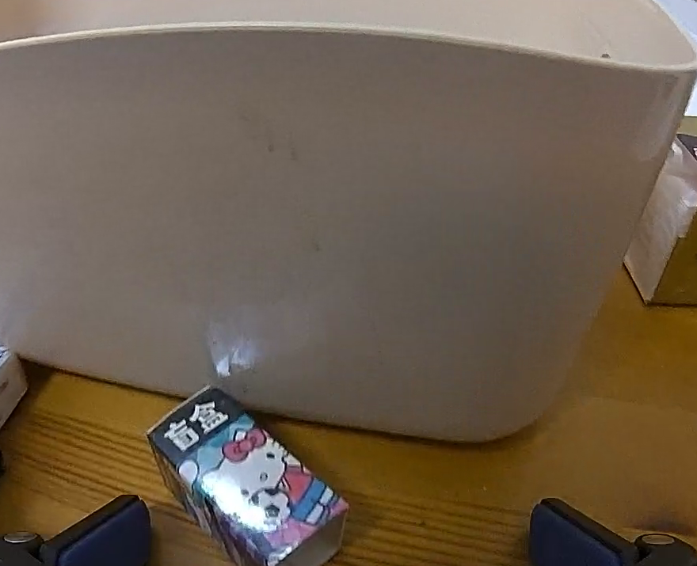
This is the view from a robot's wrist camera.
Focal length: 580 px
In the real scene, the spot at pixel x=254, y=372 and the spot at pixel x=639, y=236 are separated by 16.9 cm, point to point.
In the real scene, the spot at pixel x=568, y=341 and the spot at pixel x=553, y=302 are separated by 2.0 cm, point to point.
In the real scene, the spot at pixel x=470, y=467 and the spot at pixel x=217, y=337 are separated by 8.1 cm, point to point.
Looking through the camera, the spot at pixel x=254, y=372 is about 15.2 cm away.
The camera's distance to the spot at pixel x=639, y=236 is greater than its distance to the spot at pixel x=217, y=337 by 8.2 cm.
